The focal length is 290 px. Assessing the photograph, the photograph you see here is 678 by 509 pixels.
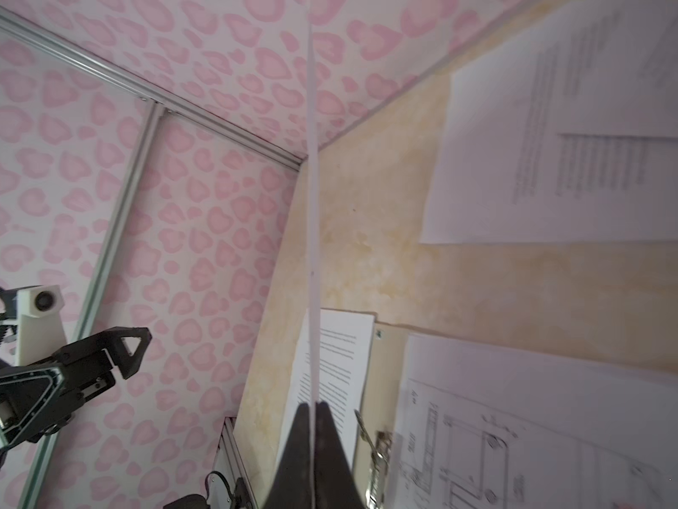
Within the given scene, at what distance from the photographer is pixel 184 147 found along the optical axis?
0.72 meters

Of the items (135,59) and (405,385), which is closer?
(405,385)

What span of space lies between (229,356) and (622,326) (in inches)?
31.65

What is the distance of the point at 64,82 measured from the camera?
587 mm

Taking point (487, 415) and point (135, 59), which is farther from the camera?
point (135, 59)

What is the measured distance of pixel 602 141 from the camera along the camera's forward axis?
231 mm

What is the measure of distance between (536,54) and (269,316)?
2.101 feet

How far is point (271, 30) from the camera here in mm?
454

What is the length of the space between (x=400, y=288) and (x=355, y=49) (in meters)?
0.36

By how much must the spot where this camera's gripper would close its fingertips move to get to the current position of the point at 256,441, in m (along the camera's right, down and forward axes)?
(-0.164, 0.316, 0.486)

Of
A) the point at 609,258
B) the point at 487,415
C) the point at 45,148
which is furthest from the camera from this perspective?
the point at 45,148

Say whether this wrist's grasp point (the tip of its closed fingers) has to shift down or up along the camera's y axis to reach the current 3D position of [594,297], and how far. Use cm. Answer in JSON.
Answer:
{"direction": "up", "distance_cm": 2.4}

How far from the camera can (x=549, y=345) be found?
22.2 cm

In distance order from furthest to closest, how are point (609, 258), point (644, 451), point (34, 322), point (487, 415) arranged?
1. point (34, 322)
2. point (487, 415)
3. point (609, 258)
4. point (644, 451)

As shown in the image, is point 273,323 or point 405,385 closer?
point 405,385

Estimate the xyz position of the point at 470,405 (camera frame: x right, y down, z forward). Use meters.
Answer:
(0.109, 0.120, 0.252)

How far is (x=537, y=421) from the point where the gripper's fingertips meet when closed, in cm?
20.0

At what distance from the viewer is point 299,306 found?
57.3 centimetres

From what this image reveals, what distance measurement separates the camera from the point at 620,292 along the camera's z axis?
0.658 ft

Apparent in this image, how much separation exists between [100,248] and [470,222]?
30.57 inches

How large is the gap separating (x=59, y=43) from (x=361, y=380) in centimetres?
88.1

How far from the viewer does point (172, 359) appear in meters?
0.71

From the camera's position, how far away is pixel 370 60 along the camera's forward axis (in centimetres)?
46.9

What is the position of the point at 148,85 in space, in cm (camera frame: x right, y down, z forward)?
(-46.3, -38.3, 64.8)

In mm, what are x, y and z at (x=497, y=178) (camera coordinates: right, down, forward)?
(150, -68, 292)

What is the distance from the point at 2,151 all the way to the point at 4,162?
0.02m

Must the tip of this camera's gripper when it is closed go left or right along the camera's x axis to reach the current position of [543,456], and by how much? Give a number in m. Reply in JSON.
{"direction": "right", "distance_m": 0.147}
